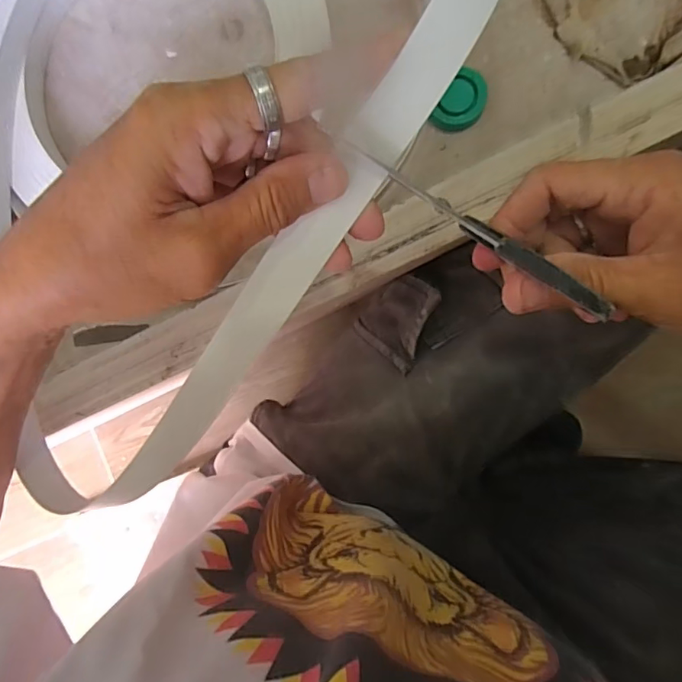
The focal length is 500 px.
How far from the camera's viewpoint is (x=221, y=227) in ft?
0.523

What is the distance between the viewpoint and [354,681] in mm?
217

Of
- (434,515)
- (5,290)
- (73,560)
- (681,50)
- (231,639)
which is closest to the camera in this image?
(5,290)

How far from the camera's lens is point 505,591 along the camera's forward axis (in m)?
0.398

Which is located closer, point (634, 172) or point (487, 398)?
point (634, 172)

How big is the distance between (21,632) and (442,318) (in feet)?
0.926

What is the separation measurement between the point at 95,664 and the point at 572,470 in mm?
412

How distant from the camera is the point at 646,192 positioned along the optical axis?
0.200m

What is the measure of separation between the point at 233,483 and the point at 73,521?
0.491 m

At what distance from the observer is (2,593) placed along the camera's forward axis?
234mm

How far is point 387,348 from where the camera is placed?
1.239 feet

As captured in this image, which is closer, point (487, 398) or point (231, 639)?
point (231, 639)

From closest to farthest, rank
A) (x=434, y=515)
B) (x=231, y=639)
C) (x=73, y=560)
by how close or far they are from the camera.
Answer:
1. (x=231, y=639)
2. (x=434, y=515)
3. (x=73, y=560)

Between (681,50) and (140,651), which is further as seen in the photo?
(681,50)

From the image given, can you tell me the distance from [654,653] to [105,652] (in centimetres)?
31.6

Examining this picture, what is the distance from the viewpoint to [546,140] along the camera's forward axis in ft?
0.980

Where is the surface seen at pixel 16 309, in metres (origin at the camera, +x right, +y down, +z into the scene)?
(-0.107, -0.011, 0.157)

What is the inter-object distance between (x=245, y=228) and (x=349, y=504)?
30.7 cm

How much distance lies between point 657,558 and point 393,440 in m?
0.177

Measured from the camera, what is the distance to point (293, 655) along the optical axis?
234 mm

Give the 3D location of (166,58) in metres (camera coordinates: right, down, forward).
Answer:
(-0.132, -0.214, 0.351)

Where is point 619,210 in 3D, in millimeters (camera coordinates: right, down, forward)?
(110, -53, 208)

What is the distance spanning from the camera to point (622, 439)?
2.231 feet
